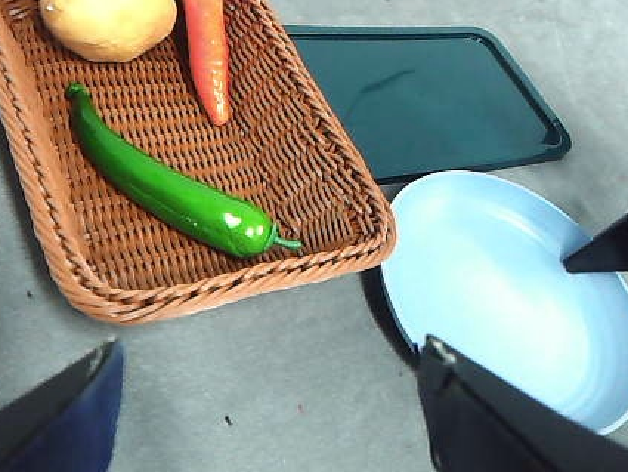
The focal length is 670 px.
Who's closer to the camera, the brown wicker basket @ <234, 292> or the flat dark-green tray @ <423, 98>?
The brown wicker basket
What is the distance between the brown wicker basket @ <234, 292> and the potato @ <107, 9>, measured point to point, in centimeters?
Approx. 19.5 cm
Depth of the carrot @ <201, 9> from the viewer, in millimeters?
Approx. 439 mm
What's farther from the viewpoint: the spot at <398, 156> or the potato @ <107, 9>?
The spot at <398, 156>
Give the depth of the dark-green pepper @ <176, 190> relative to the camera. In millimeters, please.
Approx. 367 mm
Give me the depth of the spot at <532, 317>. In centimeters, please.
Approx. 47.7 cm
